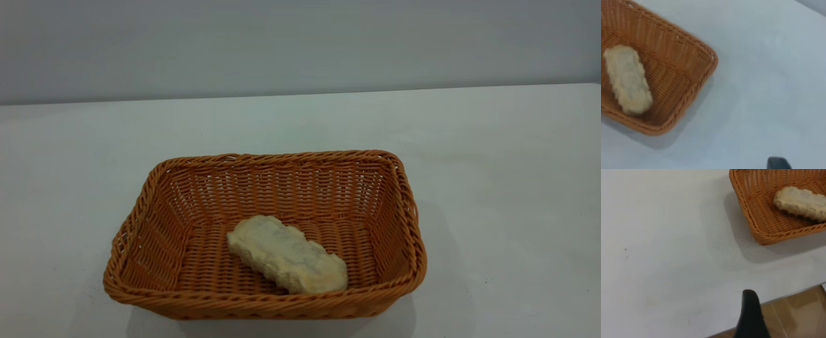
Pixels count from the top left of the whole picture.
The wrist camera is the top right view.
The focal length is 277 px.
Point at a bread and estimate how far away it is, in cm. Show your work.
Location: (627, 81)
Opposite edges: (611, 84), (644, 75)
Apparent span = √((644 - 611)² + (84 - 75)²) = 34 px
Actual span ≈ 6.0 cm
Distance = focal length × actual span / apparent span = 277 × 6.0 / 34 = 48.9 cm
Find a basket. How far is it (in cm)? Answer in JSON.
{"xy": [697, 73], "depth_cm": 53.1}
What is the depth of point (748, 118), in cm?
56.0
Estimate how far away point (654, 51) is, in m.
0.568
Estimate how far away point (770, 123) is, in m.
0.562
